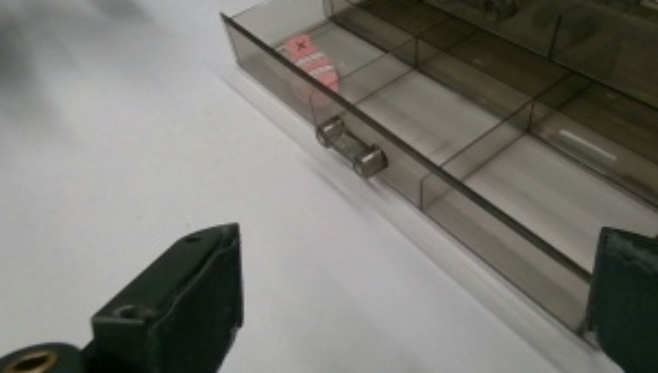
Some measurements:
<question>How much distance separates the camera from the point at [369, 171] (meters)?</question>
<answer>0.185 meters.</answer>
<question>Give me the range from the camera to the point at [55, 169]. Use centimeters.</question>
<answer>23.5 centimeters.</answer>
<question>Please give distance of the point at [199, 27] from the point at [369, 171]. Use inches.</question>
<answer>7.5 inches.</answer>
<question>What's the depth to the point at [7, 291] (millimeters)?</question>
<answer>187 millimeters.</answer>
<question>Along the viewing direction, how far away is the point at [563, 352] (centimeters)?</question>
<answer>14.1 centimeters.</answer>
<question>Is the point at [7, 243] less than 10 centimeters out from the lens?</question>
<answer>No.</answer>
